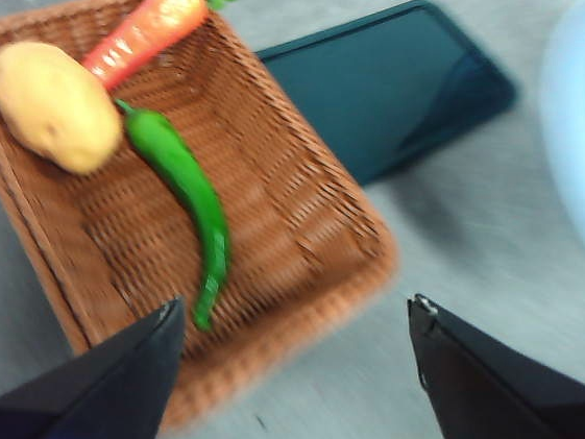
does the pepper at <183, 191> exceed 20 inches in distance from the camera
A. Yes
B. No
B
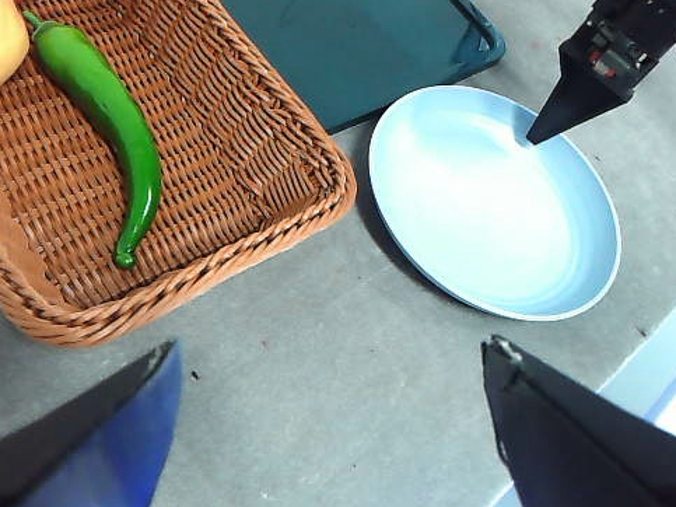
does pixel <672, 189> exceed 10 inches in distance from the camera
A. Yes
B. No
A
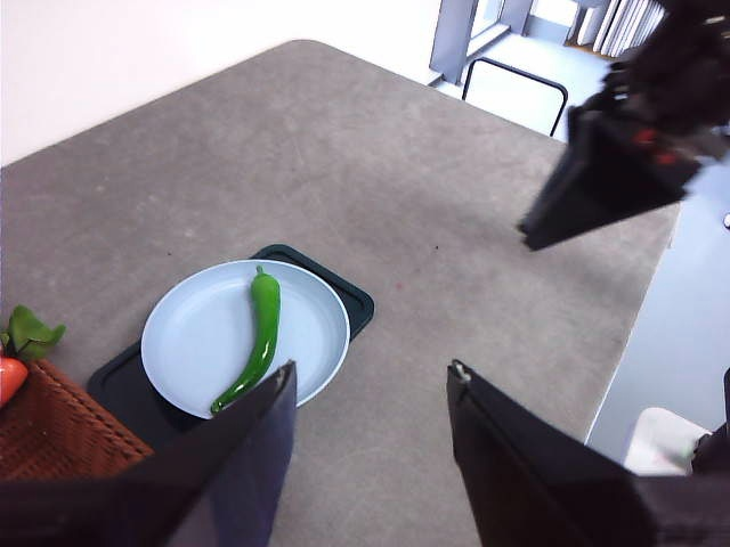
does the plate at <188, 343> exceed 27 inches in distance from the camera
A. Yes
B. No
B
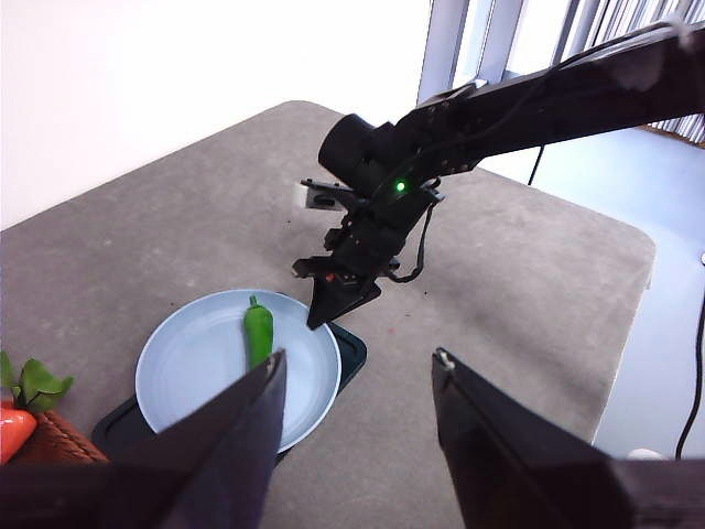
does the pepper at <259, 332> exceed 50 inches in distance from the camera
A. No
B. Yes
A
